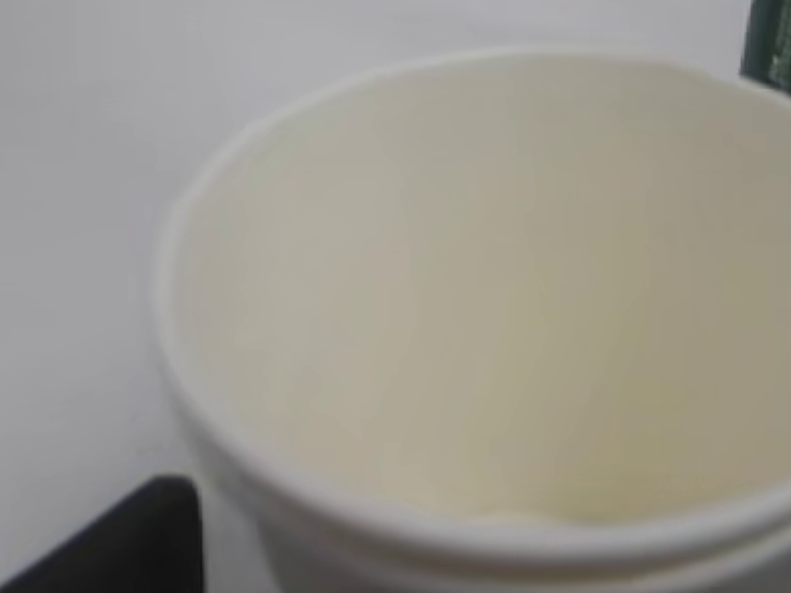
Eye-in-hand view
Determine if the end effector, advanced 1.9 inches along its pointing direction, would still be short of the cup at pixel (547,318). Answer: Nope.
